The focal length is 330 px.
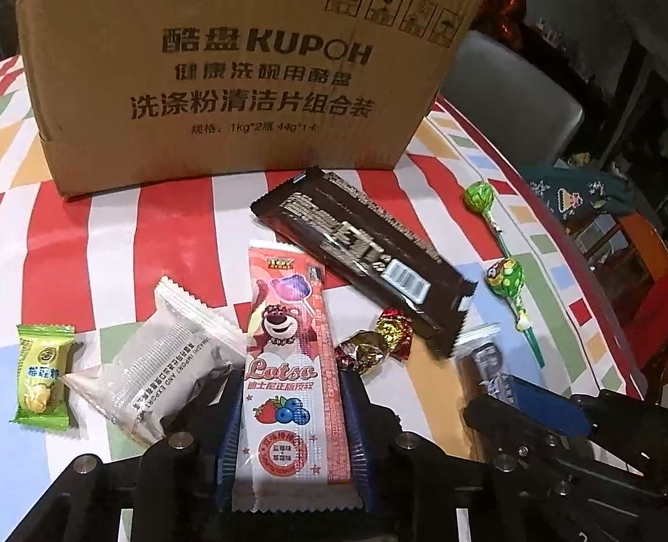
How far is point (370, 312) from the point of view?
164 mm

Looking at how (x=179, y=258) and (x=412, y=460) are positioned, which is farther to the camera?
(x=179, y=258)

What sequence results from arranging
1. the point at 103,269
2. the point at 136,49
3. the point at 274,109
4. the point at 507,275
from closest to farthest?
the point at 136,49 < the point at 103,269 < the point at 274,109 < the point at 507,275

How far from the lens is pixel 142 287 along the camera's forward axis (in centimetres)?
13.2

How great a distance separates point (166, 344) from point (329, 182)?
0.422 ft

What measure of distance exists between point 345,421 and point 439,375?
7.5cm

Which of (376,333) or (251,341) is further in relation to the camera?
(376,333)

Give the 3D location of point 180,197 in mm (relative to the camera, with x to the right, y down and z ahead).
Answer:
(-86, -43, 168)

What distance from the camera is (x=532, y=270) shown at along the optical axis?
0.239 metres

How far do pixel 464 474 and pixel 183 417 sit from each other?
0.089 meters

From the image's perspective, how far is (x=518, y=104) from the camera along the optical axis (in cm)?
58.2

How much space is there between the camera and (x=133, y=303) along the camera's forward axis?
0.126 m

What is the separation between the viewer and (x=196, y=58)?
116mm

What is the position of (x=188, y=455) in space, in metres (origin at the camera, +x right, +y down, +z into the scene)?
(-0.035, 0.046, 0.066)

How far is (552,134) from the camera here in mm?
547

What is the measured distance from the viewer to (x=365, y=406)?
0.313ft

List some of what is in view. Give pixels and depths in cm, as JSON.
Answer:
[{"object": "cardboard box", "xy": [239, 68], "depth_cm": 13.0}, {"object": "bear-print packet", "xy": [287, 377], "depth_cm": 10.7}, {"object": "chocolate bar", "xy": [367, 254], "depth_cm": 16.4}, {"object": "small candy", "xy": [45, 377], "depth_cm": 8.2}]

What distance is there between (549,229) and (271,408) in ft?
1.097
